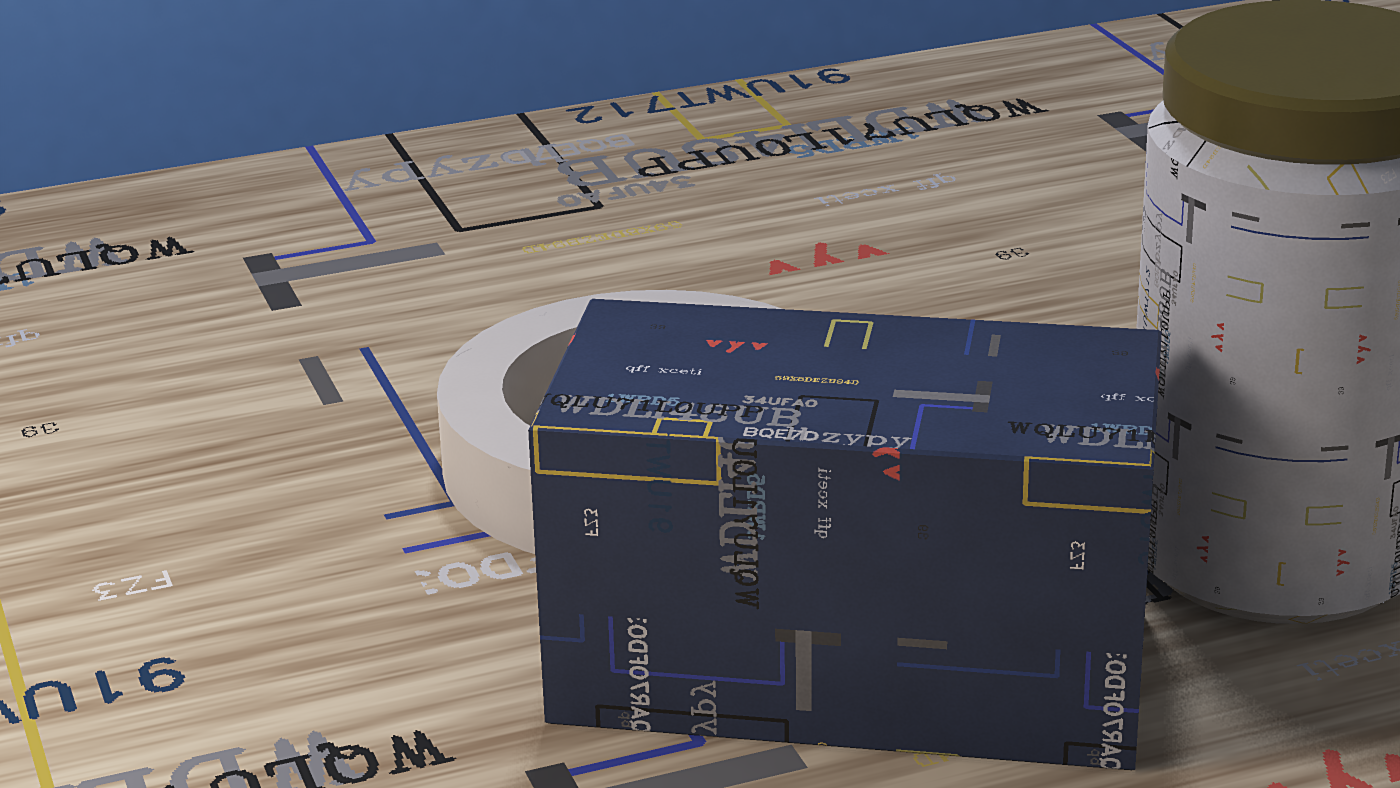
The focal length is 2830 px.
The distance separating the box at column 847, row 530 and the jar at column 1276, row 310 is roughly 110 mm.
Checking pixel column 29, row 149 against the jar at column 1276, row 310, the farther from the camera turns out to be pixel column 29, row 149.
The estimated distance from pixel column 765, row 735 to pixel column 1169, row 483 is 116 mm.
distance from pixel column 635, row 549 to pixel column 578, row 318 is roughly 167 mm
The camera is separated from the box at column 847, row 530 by 601 mm.
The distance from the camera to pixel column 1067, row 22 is 1141 mm.
